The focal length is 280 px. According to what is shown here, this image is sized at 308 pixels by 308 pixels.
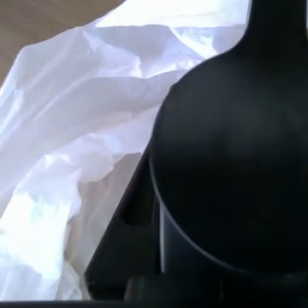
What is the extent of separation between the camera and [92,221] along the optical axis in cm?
17.8

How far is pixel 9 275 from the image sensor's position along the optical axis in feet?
0.56

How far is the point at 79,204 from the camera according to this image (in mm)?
153

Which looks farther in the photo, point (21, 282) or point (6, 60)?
point (6, 60)

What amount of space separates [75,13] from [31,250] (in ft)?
0.89

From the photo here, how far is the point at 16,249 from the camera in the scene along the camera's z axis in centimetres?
16.5

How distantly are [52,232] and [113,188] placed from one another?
0.140 ft

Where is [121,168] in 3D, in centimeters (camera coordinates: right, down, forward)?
(-2.0, 0.9, 18.1)

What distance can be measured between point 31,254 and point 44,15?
11.19 inches

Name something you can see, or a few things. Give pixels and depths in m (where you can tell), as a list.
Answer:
- bag (45, 188): 0.156 m
- black utensil (267, 171)

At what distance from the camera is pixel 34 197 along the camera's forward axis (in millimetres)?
154

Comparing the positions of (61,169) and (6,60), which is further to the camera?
(6,60)

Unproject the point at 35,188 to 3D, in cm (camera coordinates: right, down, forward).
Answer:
(-6.2, 1.8, 15.6)

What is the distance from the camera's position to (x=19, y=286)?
177mm

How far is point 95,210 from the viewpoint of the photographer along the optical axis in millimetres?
177

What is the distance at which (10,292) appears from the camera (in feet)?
0.58

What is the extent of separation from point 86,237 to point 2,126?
7.8cm
